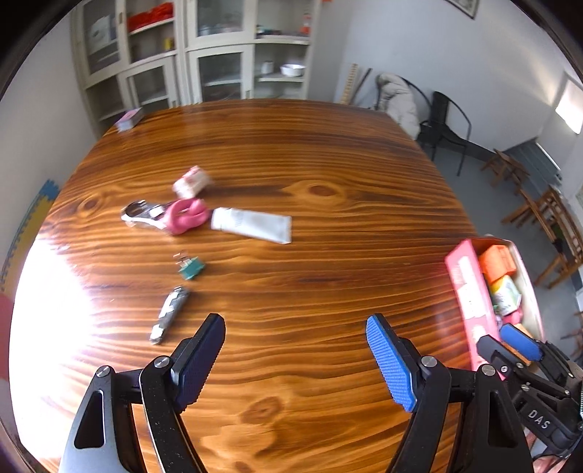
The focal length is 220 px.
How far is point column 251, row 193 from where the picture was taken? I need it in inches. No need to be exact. Approximately 13 inches
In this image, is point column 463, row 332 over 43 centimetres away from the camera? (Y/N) N
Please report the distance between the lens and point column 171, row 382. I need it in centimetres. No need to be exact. Approximately 6 centimetres
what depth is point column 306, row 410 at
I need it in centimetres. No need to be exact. Approximately 19 centimetres
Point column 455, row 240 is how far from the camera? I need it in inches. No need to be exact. Approximately 13 inches
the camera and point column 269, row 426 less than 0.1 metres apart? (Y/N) N
